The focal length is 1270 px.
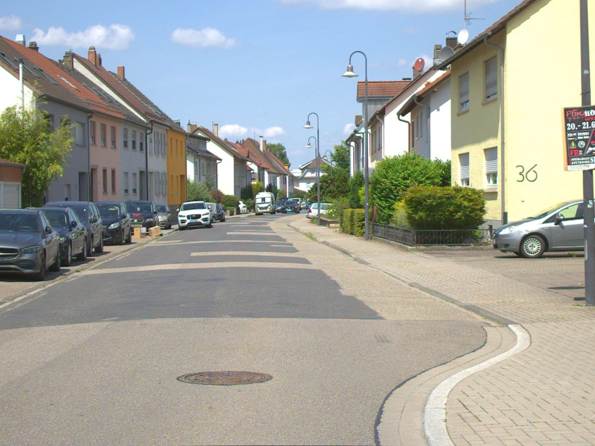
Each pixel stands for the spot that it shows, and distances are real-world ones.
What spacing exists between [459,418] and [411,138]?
63.5m

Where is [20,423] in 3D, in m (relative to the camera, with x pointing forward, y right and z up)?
(9.01, -1.96, -1.41)

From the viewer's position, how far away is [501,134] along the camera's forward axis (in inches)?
1593

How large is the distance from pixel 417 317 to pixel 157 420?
833 cm

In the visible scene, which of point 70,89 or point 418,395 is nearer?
point 418,395

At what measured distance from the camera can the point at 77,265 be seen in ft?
104

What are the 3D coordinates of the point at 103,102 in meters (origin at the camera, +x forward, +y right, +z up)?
(71.69, -10.94, 6.75)

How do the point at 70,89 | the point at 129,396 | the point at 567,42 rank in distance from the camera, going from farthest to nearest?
1. the point at 70,89
2. the point at 567,42
3. the point at 129,396

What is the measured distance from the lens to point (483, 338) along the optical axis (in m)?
14.3

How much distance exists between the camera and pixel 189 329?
15041 millimetres

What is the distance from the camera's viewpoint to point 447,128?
5386 cm

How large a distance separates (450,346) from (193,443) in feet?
18.8

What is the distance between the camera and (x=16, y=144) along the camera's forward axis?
56.7m

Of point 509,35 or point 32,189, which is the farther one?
point 32,189

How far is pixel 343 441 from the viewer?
8.32 m

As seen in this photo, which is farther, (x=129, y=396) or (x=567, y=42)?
(x=567, y=42)

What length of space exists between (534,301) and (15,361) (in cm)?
920

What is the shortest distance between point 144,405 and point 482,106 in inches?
1393

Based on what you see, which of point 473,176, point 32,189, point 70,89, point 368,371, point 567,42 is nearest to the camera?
point 368,371

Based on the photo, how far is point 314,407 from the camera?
380 inches

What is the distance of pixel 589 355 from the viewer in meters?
12.6

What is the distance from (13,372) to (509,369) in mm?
4648

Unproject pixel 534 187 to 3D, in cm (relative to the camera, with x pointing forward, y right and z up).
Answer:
(3778, 701, 104)
